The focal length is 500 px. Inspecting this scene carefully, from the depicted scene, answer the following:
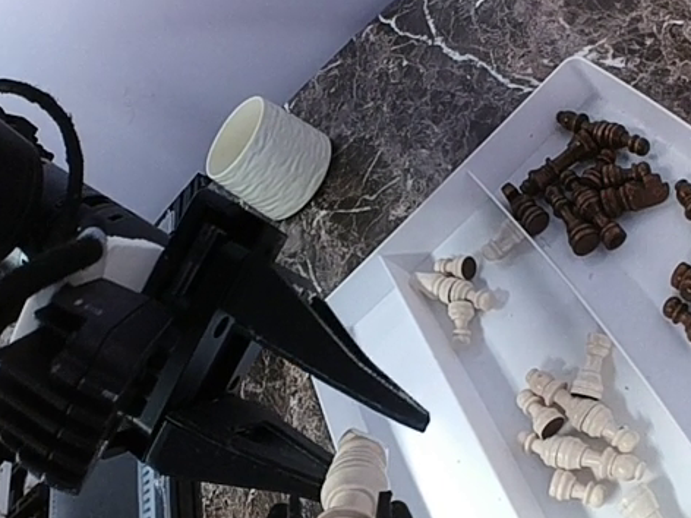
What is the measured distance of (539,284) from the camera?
0.272 m

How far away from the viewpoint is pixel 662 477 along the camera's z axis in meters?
0.181

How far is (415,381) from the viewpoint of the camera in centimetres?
30.7

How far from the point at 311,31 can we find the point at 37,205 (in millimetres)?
518

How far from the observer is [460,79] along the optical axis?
15.54 inches

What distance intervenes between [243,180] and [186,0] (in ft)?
0.920

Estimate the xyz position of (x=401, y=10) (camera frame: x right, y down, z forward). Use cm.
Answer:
(6.4, -27.7, 51.2)

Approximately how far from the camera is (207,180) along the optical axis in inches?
28.08

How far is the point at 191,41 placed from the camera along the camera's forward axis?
1.888 feet

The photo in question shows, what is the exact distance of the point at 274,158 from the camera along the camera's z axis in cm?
43.7

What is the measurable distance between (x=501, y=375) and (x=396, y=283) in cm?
8.8

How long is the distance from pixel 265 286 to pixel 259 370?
0.294 metres

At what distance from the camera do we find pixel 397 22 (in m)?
0.504

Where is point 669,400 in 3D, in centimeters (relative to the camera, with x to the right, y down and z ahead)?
(15.2, 6.5, 19.4)

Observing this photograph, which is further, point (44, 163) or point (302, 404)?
point (302, 404)

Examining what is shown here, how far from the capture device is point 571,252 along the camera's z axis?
26.5 centimetres

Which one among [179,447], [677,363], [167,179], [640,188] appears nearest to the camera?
[179,447]

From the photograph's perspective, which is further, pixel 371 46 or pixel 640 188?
pixel 371 46

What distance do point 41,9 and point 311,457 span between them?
61.1 cm

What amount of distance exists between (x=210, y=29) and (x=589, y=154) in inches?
19.24

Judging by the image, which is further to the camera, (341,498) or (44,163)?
(44,163)

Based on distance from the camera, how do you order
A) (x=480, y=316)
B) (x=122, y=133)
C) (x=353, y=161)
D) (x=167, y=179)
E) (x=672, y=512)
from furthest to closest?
(x=167, y=179) > (x=122, y=133) > (x=353, y=161) > (x=480, y=316) > (x=672, y=512)

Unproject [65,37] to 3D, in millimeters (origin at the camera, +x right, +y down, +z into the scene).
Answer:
(-352, -282, 524)
